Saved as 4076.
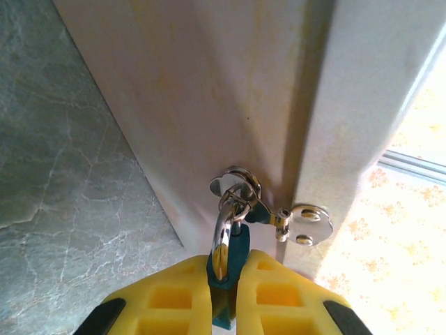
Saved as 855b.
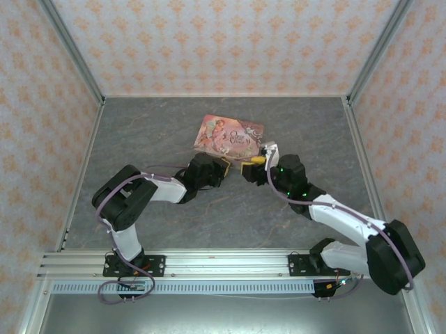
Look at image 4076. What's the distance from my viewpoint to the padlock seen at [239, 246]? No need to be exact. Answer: 9 cm
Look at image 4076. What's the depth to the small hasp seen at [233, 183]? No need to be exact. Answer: 8 cm
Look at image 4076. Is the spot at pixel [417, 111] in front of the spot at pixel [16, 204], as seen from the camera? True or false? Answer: false
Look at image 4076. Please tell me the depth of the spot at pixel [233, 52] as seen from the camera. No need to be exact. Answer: 6 cm
